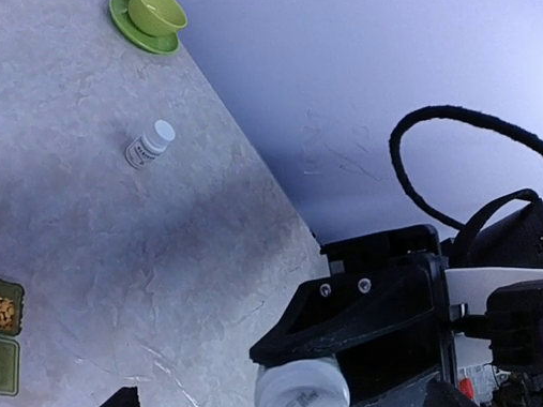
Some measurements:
(1) In this picture, how far from the camera is the spot at pixel [125, 360]? Tell me briefly.
Solution: Somewhere near 11.7 inches.
(2) does the spot at pixel [528, 150] sit closer to the lens than the spot at pixel [147, 216] does
Solution: No
(3) How far from the spot at pixel [271, 138] is the spot at pixel [88, 8]? Answer in a sentence.
Solution: It's about 17.0 inches.
(4) I'd like the distance from the camera to the spot at pixel [12, 47]. Answer in a sentence.
Solution: The camera is 13.5 inches from the spot at pixel [12, 47].
(5) How far is the spot at pixel [35, 118] from where the picture was taken? Answer in a sentence.
Solution: Its depth is about 13.3 inches.
